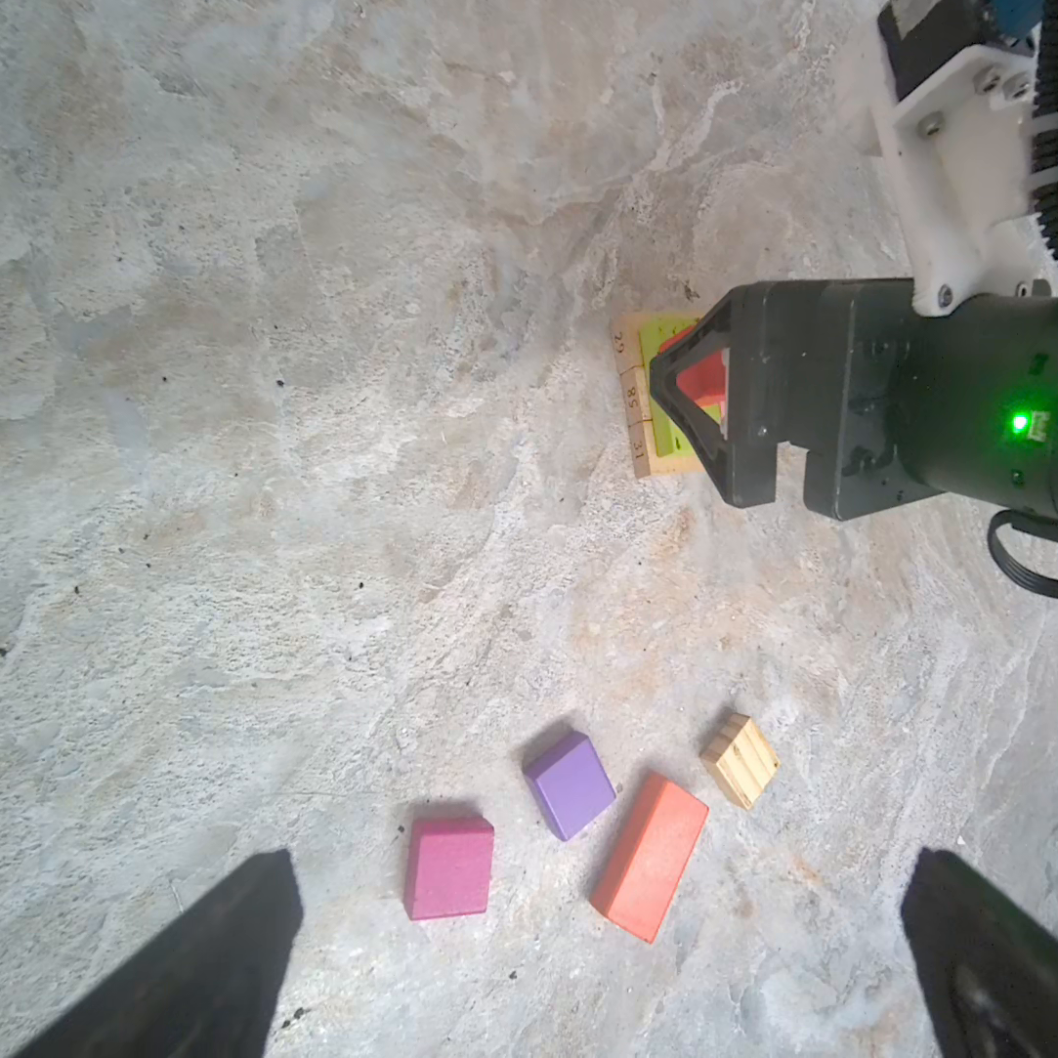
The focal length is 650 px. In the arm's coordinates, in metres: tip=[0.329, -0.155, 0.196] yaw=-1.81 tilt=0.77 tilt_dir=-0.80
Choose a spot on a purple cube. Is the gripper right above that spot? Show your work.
Purple cube: at (567, 775)
Going straight down, the gripper lands at: (375, 723)
Gap right in the image ≈ 0.078 m
Gap up in the image ≈ -0.023 m
Image right, in the arm's axes = (cos(yaw), sin(yaw)) = (cos(-1.81), sin(-1.81)) = (-0.237, -0.972)
Image up, in the arm's axes = (-sin(yaw), cos(yaw)) = (0.972, -0.237)
Move = gap right × image right + gap up × image up = 0.078 × (-0.237, -0.972) + (-0.023) × (0.972, -0.237) = (-0.041, -0.070) m
New position = tip + move = (0.329, -0.155) + (-0.041, -0.070) = (0.288, -0.225) m
Distance to move = √((-0.041)² + (-0.070)²) = 0.081 m
Lined up (within 0.02 m)? 0.081 ≥ 0.02, so no
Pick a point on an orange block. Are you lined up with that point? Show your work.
Orange block: at (657, 840)
Going straight down, the gripper lands at: (375, 723)
Gap right in the image ≈ 0.123 m
Gap up in the image ≈ -0.053 m
Image right, in the arm's axes = (cos(yaw), sin(yaw)) = (cos(-1.81), sin(-1.81)) = (-0.237, -0.972)
Image up, in the arm's axes = (-sin(yaw), cos(yaw)) = (0.972, -0.237)
Move = gap right × image right + gap up × image up = 0.123 × (-0.237, -0.972) + (-0.053) × (0.972, -0.237) = (-0.081, -0.107) m
New position = tip + move = (0.329, -0.155) + (-0.081, -0.107) = (0.248, -0.262) m
Distance to move = √((-0.081)² + (-0.107)²) = 0.134 m
Lined up (within 0.02 m)? 0.134 ≥ 0.02, so no
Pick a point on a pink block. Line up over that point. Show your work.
Pink block: at (449, 856)
Going straight down, the gripper lands at: (375, 723)
Gap right in the image ≈ 0.028 m
Gap up in the image ≈ -0.046 m
Image right, in the arm's axes = (cos(yaw), sin(yaw)) = (cos(-1.81), sin(-1.81)) = (-0.237, -0.972)
Image up, in the arm's axes = (-sin(yaw), cos(yaw)) = (0.972, -0.237)
Move = gap right × image right + gap up × image up = 0.028 × (-0.237, -0.972) + (-0.046) × (0.972, -0.237) = (-0.051, -0.016) m
New position = tip + move = (0.329, -0.155) + (-0.051, -0.016) = (0.278, -0.171) m
Distance to move = √((-0.051)² + (-0.016)²) = 0.053 m
Lined up already (within 0.02 m)? 0.053 ≥ 0.02, so no
